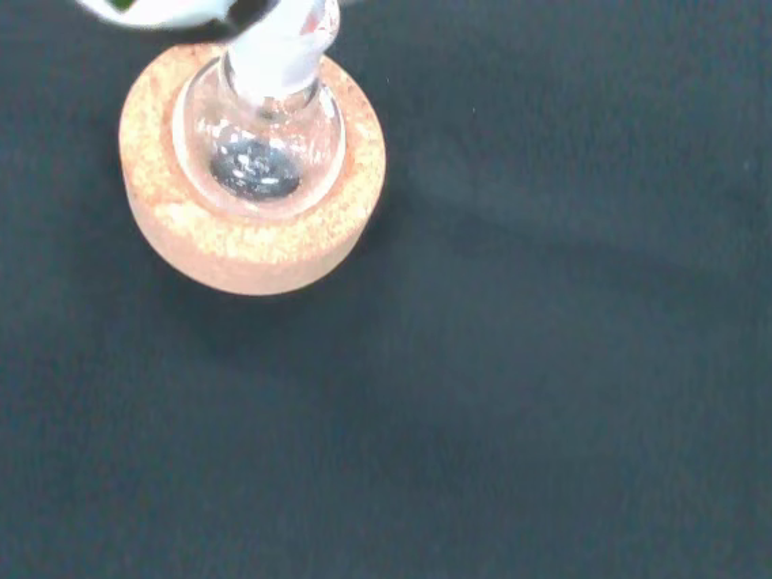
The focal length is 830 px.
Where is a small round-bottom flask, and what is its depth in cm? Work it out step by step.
Pixel: (260, 129)
Opposite edges: (174, 116), (337, 107)
Apparent size = √((337 - 174)² + (116 - 107)²) = 163 px
Real size ≈ 4.7 cm
Depth = focal length × real size / apparent size = 830 × 4.7 / 163 = 23.9 cm
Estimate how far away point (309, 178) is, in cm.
25.0
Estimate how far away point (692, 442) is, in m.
0.303
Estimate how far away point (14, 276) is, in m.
0.250
